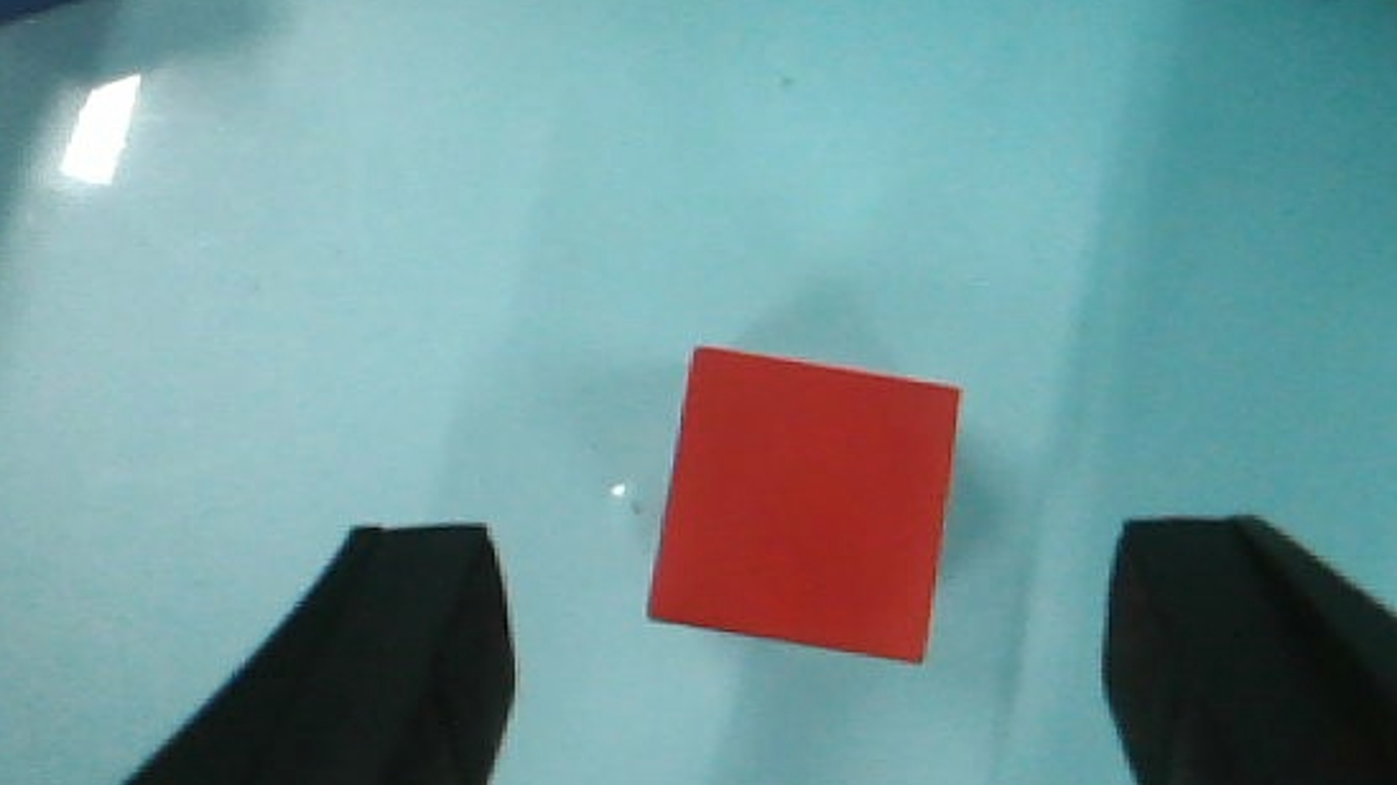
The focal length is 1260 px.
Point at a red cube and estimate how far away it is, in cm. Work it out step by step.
Pixel: (806, 503)
Edges: (670, 480), (944, 526)
Apparent size = √((944 - 670)² + (526 - 480)²) = 278 px
True size ≈ 3.5 cm
Distance from the camera = focal length × true size / apparent size = 1260 × 3.5 / 278 = 15.9 cm
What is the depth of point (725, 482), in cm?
15.8
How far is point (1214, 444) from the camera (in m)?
0.199
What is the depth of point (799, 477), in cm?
15.8
